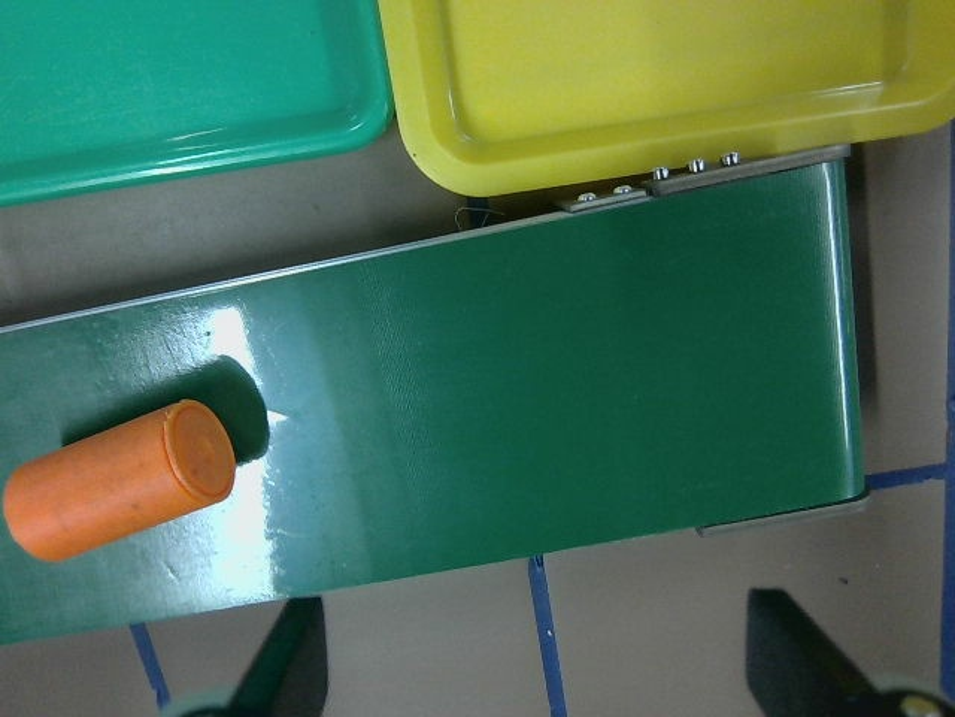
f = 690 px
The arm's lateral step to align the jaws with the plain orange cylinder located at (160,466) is 14.2 centimetres to the left.
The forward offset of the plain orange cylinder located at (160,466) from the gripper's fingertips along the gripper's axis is 12.1 centimetres.
